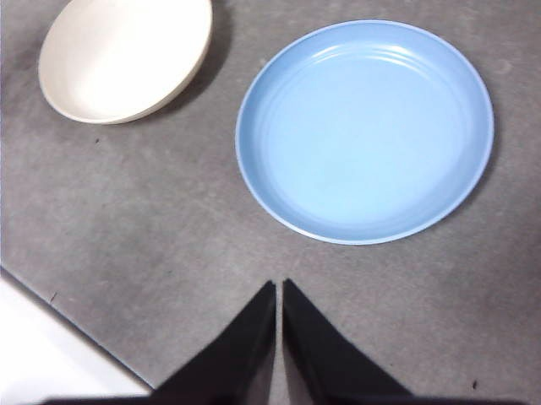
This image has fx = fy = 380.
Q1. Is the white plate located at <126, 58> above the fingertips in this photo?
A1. Yes.

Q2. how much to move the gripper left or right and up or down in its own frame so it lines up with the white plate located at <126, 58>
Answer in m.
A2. It's 0.163 m left and 0.066 m up in the gripper's frame.

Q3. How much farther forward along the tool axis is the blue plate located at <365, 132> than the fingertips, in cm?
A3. Still 21.9 cm.

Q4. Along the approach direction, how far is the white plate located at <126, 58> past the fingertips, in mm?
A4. About 338 mm along the axis.

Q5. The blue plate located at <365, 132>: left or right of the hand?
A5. Should be right.

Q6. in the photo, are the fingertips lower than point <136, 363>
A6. No.

